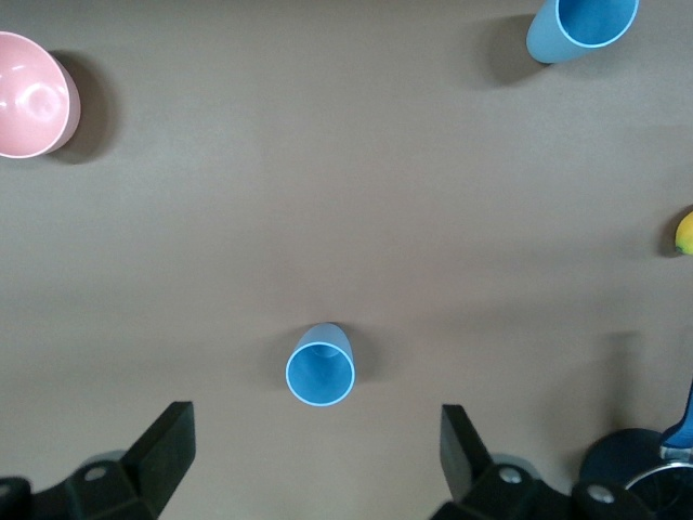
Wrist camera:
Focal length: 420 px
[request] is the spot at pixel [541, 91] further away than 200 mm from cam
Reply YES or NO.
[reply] YES
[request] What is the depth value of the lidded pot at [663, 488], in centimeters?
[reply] 54.9 cm
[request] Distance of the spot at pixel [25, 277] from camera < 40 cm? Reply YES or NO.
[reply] NO
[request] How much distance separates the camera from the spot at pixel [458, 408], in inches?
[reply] 5.6 in
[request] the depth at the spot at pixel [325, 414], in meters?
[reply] 0.597 m
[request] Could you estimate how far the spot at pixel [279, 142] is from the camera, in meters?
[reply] 0.525 m
